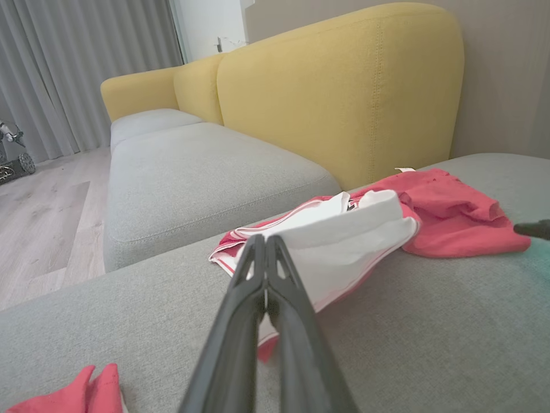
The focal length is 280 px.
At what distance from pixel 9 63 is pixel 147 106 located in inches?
59.45

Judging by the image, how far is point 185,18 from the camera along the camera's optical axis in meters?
2.612

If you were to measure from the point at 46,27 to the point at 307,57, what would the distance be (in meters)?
3.252

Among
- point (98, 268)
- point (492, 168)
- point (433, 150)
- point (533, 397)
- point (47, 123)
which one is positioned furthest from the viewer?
point (47, 123)

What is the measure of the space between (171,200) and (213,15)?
1978 mm

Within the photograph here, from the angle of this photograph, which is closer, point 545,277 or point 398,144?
point 545,277

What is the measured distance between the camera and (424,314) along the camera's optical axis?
24.1 centimetres

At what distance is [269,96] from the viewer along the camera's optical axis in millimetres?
980

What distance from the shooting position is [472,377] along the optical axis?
0.193 m

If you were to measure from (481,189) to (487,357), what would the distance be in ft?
1.035

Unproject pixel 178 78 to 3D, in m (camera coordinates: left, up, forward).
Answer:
(0.760, 1.004, 2.200)

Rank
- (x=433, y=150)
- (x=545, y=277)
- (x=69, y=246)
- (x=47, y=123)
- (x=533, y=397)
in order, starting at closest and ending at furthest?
1. (x=533, y=397)
2. (x=545, y=277)
3. (x=433, y=150)
4. (x=69, y=246)
5. (x=47, y=123)

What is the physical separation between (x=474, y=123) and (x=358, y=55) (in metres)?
0.368

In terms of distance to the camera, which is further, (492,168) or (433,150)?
(433,150)

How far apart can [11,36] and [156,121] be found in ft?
7.266

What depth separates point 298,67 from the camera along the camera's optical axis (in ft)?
2.605

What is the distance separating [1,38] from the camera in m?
2.443

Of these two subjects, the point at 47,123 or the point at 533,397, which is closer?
the point at 533,397

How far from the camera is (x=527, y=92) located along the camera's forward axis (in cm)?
61.4

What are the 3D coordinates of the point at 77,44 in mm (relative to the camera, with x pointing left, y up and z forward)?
(2008, 1655, 2754)

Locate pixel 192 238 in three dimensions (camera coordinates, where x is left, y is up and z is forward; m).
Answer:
(0.164, -0.064, 0.547)

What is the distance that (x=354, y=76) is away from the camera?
62.9 cm

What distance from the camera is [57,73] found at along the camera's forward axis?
9.034 feet
